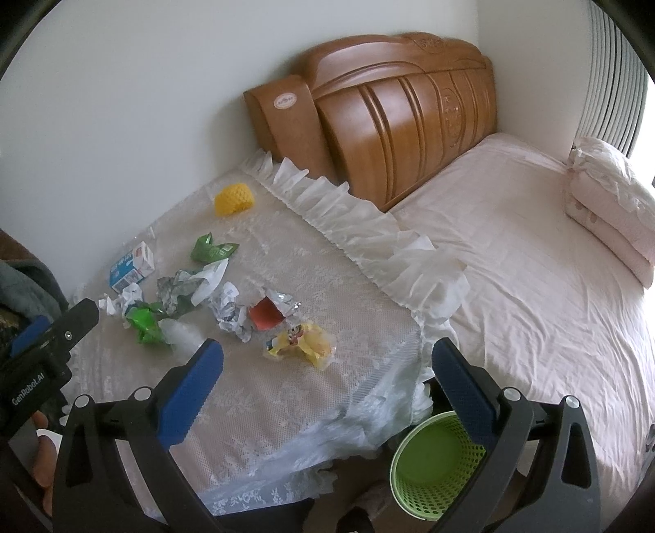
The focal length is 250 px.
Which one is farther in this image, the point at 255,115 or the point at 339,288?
the point at 255,115

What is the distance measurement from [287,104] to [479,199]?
754mm

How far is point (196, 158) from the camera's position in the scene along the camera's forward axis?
0.517m

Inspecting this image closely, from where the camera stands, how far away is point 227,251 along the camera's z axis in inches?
15.06

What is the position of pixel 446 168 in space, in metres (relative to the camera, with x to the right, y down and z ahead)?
(0.514, -0.437, 0.941)

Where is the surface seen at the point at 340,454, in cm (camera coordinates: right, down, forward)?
(3.4, 46.9, 51.7)

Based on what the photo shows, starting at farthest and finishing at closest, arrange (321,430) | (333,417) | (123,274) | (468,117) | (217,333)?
(468,117)
(123,274)
(217,333)
(321,430)
(333,417)

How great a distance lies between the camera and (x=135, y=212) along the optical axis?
48.1 centimetres

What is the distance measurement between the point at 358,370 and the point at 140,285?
1.428ft

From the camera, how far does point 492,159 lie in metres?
0.955

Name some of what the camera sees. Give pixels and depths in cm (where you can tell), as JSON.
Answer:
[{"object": "green mesh basket", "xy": [433, 465]}, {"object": "yellow snack bag", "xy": [303, 344], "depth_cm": 25.3}, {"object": "pink sheet", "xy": [532, 287], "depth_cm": 57.5}, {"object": "folded pink quilt", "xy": [610, 201]}, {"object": "wooden headboard", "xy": [392, 119], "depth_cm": 64.2}, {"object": "red wrapper", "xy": [266, 313], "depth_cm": 29.3}]

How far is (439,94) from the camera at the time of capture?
71.2 cm

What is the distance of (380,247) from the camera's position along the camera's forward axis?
0.331 meters

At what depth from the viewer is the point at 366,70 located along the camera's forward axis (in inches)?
21.39

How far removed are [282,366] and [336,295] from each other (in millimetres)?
109

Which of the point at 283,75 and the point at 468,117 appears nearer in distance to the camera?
the point at 283,75

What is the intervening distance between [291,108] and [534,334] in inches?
33.18

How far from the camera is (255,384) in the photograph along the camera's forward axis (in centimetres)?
26.1
